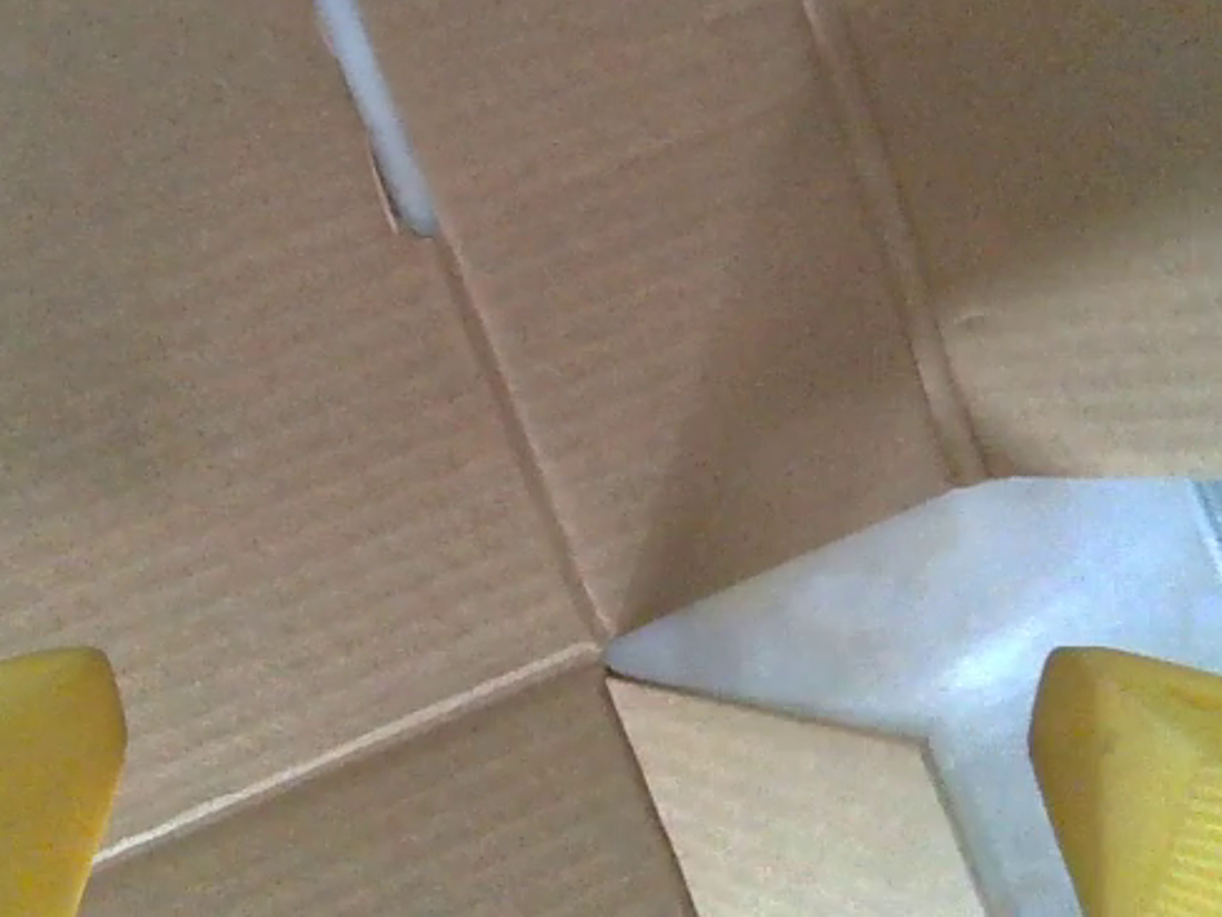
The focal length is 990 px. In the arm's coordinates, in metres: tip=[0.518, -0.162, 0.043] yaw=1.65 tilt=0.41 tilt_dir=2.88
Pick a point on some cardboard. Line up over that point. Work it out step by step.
Cardboard: at (882, 78)
Spot straight below the gripper: (543, 591)
Error right in the picture ~ 0.043 m
Error up in the picture ~ 0.064 m
Picture right, in the arm's axes = (cos(yaw), sin(yaw)) = (cos(1.65), sin(1.65)) = (-0.079, 0.997)
Picture up, in the arm's axes = (-sin(yaw), cos(yaw)) = (-0.997, -0.079)
Move = error right * picture right + error up * picture up = 0.043 * (-0.079, 0.997) + 0.064 * (-0.997, -0.079) = (-0.067, 0.038) m
Target = tip + move = (0.518, -0.162) + (-0.067, 0.038) = (0.451, -0.124) m
Length of the move = sqrt((-0.067)**2 + 0.038**2) = 0.077 m
Lined up to begin with (within 0.02 m)? 0.077 >= 0.02, so no
